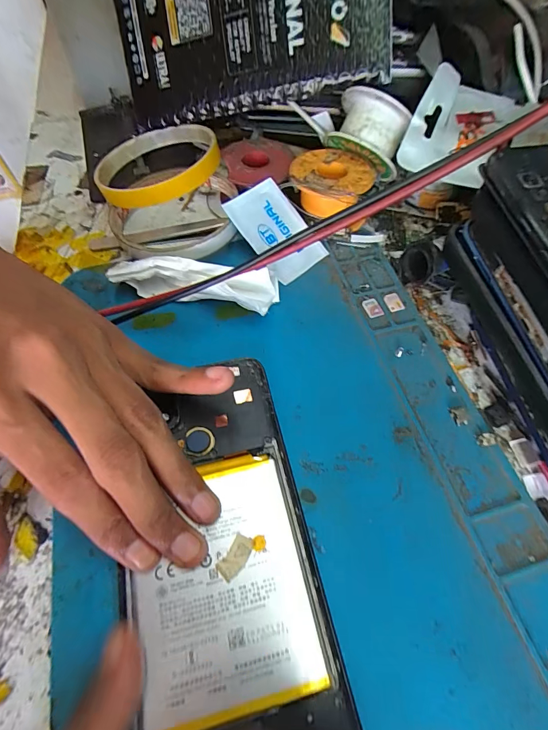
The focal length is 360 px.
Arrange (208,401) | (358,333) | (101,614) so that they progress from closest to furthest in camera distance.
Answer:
(101,614) → (208,401) → (358,333)

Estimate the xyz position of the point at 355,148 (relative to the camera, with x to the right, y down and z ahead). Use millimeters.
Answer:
(53, -136, 239)

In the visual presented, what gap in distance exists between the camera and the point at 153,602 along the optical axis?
5.01 inches

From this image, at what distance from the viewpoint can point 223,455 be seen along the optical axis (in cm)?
15.8

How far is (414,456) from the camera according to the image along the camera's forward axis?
16.2 centimetres

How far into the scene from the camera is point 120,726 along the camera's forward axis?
98 mm

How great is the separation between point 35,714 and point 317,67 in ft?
1.101

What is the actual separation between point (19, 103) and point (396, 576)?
59.22 inches

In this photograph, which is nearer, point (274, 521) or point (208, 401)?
point (274, 521)

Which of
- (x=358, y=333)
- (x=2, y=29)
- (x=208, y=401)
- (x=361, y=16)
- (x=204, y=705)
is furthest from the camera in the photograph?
(x=2, y=29)

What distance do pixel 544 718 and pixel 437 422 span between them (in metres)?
0.111

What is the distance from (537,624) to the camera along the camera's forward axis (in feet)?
0.415

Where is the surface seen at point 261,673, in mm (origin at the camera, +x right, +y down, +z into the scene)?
(-4, 105, 115)

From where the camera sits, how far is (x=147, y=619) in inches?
4.89

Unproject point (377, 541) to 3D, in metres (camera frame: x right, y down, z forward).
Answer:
(0.044, 0.075, 0.145)

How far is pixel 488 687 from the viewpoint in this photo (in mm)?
117

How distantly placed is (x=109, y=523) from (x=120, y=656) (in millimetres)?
41

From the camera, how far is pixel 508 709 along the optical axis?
11.3cm

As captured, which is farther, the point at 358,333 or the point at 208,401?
the point at 358,333

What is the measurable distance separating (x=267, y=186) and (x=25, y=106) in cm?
130.8

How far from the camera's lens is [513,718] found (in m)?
0.112

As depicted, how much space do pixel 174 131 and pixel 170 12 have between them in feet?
0.210

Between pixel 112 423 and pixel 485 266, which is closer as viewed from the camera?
pixel 112 423
